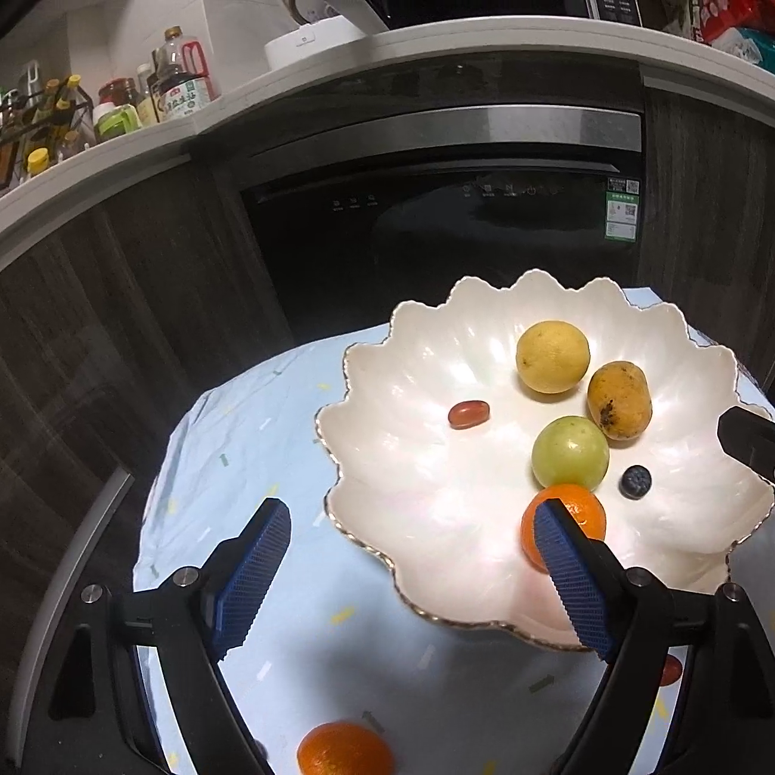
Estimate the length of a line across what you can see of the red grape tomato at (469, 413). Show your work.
Real size ≈ 3.1 cm
Opposite edges: (447, 419), (489, 409)
Size in pixels = √((489 − 447)² + (419 − 409)²) = 43 px
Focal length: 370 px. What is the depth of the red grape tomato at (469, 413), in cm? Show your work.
Depth = focal length × real size / size in pixels = 370 × 3.1 / 43 = 26.7 cm
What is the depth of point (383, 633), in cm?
17.6
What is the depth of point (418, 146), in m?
0.374
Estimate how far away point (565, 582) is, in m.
0.084
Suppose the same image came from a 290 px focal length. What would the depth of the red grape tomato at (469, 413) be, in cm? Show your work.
Depth = focal length × real size / size in pixels = 290 × 3.1 / 43 = 20.9 cm
